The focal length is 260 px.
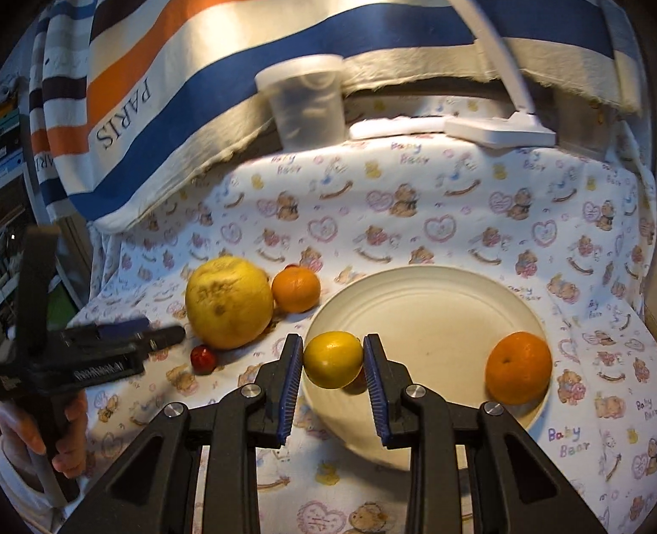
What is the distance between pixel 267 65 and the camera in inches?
9.80

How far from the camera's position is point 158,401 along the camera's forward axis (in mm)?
182

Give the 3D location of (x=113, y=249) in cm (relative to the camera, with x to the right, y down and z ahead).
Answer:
(-45.8, -4.1, 41.7)

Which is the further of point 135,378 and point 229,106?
point 229,106

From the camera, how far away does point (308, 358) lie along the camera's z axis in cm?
11.5

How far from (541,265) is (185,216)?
48.3cm

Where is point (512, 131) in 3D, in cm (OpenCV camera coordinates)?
(17.3, -13.0, 17.6)

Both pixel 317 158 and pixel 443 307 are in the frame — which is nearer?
pixel 443 307

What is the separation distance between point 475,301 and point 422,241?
0.090 metres

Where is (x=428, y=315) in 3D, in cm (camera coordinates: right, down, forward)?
(8.9, 4.3, 21.8)

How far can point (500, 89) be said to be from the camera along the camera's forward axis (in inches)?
9.46

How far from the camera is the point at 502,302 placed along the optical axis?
0.197m

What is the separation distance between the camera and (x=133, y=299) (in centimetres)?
37.6

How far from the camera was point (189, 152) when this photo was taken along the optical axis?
25.2 centimetres

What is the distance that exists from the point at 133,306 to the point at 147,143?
0.250 m

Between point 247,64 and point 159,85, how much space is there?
115 mm

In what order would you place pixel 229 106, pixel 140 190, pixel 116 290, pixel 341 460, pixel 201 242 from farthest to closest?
pixel 116 290 → pixel 201 242 → pixel 140 190 → pixel 229 106 → pixel 341 460

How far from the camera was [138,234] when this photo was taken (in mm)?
389

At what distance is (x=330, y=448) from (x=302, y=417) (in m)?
0.033

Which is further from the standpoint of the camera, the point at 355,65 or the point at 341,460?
the point at 355,65

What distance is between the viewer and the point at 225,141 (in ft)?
0.842

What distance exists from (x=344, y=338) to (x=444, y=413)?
6.2 centimetres

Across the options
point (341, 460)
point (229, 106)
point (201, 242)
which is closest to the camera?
point (341, 460)
